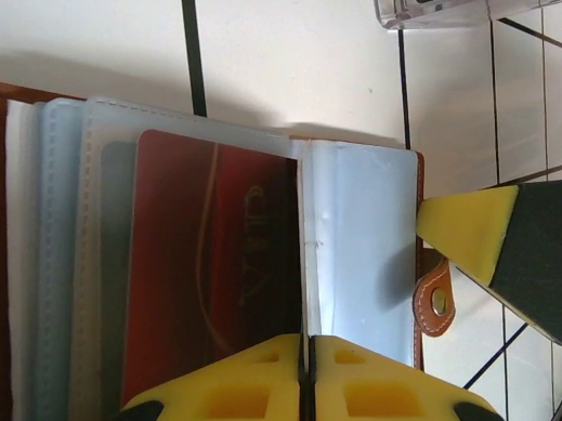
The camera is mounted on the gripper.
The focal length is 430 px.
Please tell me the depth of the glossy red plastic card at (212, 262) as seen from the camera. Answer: From where the picture was taken, the glossy red plastic card at (212, 262) is about 9.0 centimeters away.
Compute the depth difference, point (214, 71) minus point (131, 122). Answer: With point (131, 122) set to zero depth, point (214, 71) sits at 3.6 centimeters.
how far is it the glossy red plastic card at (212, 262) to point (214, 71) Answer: The vector from the glossy red plastic card at (212, 262) to point (214, 71) has a length of 5.3 centimeters.
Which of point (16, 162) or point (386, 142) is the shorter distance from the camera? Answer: Comparing point (16, 162) and point (386, 142), the smaller distance from the camera belongs to point (16, 162).
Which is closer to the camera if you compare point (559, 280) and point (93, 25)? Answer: Measured from the camera, the closer of point (559, 280) and point (93, 25) is point (93, 25).
